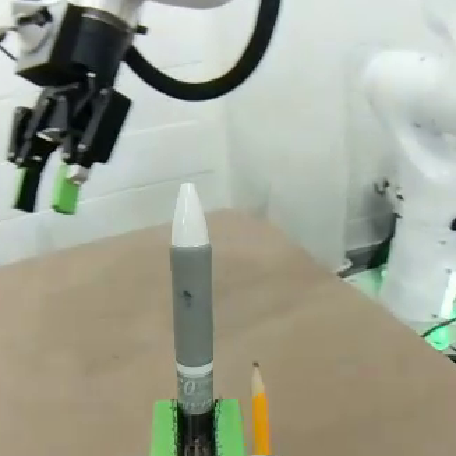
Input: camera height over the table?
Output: 31 centimeters
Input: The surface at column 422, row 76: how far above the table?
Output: 23 centimeters
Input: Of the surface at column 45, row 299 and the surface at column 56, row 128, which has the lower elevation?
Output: the surface at column 45, row 299
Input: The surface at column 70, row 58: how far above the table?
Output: 29 centimeters
